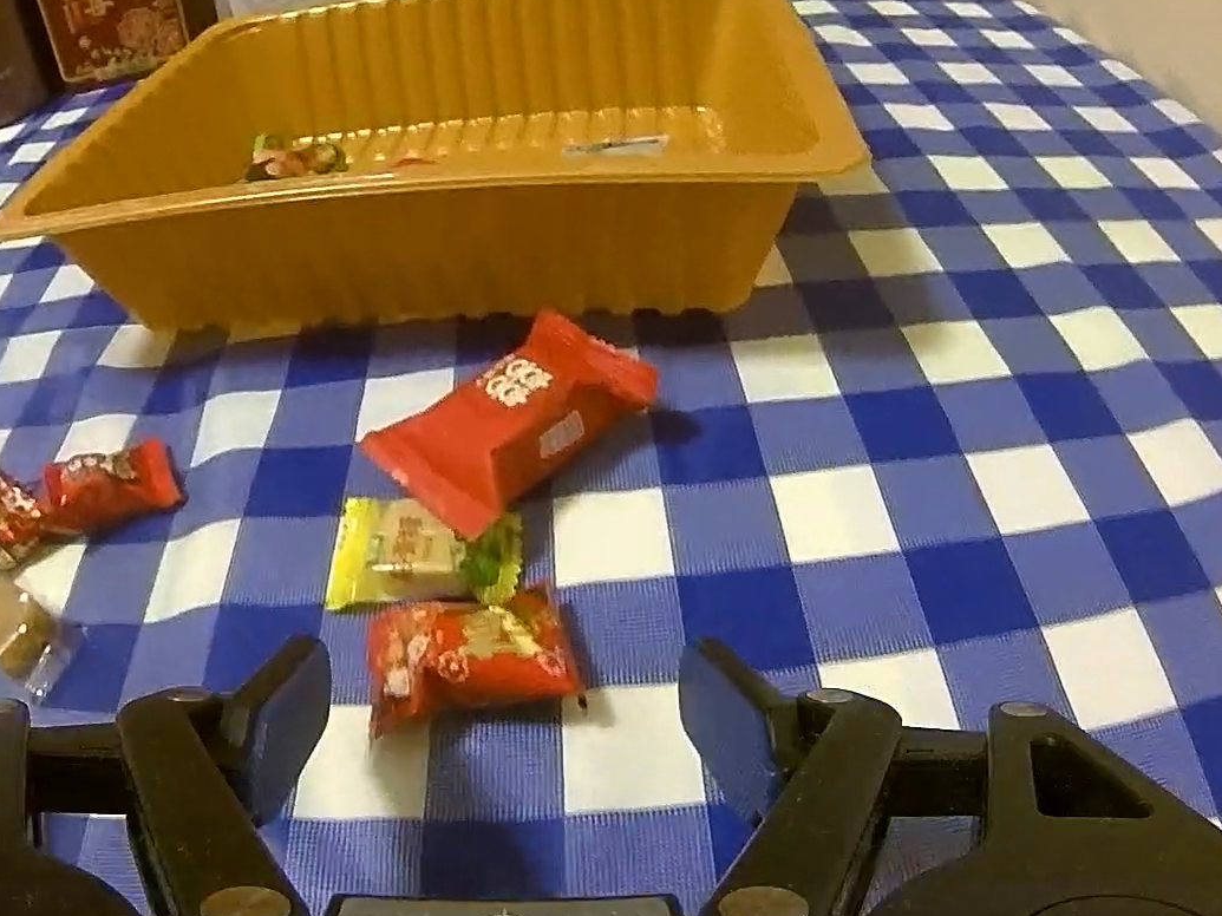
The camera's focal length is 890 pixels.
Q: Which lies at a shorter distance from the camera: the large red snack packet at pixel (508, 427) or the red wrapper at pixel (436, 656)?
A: red wrapper
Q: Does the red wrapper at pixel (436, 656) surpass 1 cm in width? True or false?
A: True
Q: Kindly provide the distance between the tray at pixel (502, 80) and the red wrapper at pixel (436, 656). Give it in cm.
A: 30.3
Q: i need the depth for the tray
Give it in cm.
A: 39.0
